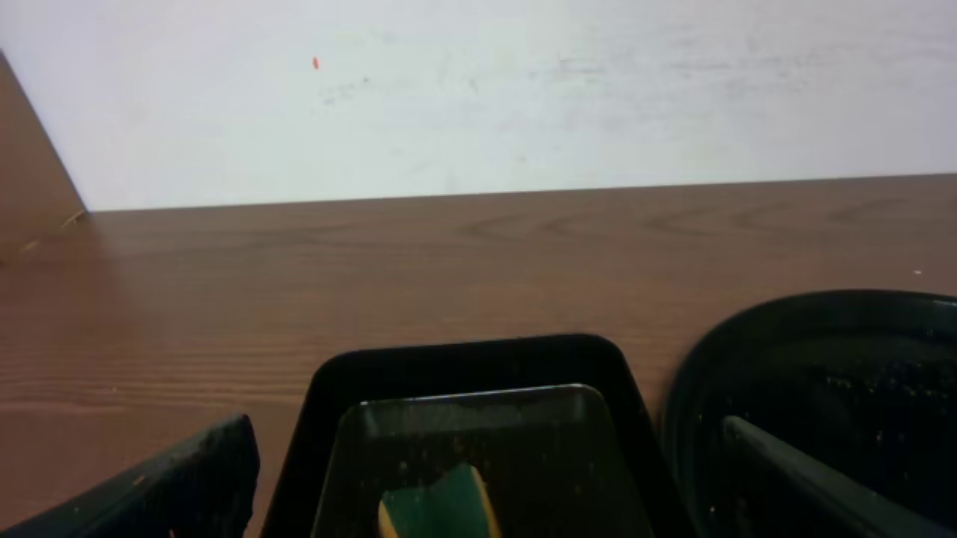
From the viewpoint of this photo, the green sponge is 22.1 centimeters away.
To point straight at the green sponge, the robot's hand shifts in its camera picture down.
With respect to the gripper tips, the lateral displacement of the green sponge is 1.8 centimeters to the left.
